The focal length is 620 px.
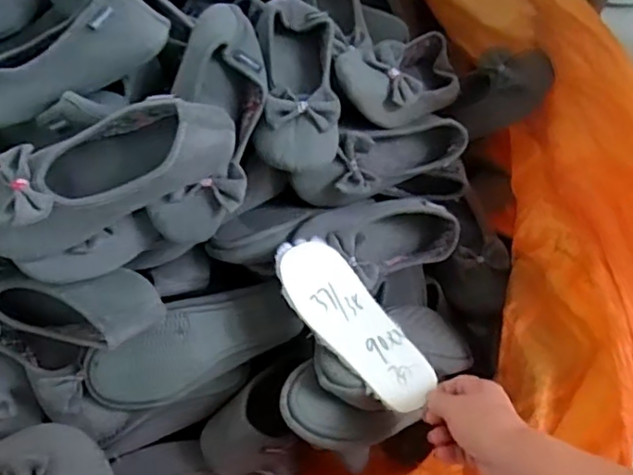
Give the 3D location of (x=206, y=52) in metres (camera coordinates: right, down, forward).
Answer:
(-0.105, -0.177, 0.587)

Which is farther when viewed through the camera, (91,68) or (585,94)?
(585,94)

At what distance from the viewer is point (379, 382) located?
23.04 inches

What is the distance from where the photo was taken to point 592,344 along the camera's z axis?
26.37 inches

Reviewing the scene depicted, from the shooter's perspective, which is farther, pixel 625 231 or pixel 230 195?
pixel 625 231

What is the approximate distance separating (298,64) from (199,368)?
1.165 ft

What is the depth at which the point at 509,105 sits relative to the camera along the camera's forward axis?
2.664ft

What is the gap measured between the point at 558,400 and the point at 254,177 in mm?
396

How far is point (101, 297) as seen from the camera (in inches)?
22.92

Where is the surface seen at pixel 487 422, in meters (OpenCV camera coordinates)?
(0.136, 0.148, 0.494)

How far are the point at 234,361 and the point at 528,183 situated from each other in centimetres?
45.5

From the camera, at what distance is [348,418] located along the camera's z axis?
59.9cm

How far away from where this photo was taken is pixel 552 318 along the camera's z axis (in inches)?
27.21

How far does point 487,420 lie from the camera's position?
0.495m

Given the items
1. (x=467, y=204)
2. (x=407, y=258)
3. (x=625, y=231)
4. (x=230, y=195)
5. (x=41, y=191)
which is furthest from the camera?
(x=467, y=204)

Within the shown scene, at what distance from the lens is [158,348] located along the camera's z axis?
0.637 m

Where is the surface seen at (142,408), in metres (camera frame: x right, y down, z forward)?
(-0.181, 0.178, 0.642)

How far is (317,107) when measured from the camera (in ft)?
2.061

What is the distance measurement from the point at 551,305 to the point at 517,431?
0.900 ft

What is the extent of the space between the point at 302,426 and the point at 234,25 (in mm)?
400

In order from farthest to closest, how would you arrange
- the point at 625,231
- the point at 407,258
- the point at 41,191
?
1. the point at 407,258
2. the point at 625,231
3. the point at 41,191

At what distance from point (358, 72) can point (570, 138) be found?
28.3 centimetres
